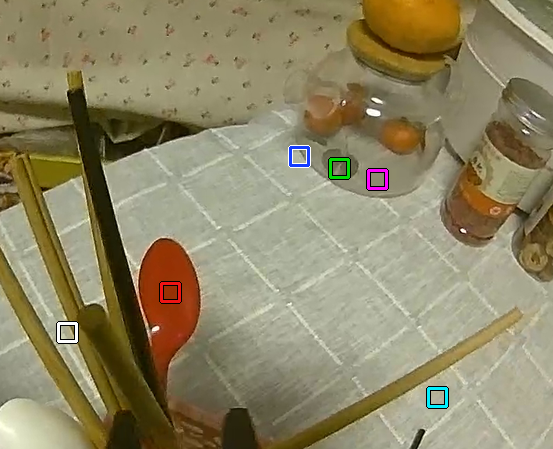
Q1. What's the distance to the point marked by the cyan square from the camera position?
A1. 31 cm

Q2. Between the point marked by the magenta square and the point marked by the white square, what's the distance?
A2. 28 cm

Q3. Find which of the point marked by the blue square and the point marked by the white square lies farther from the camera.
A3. The point marked by the blue square

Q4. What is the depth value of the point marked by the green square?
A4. 42 cm

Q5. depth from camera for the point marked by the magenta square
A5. 42 cm

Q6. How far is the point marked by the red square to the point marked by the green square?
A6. 28 cm

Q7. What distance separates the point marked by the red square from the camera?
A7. 17 cm

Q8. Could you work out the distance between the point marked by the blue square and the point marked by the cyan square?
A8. 24 cm

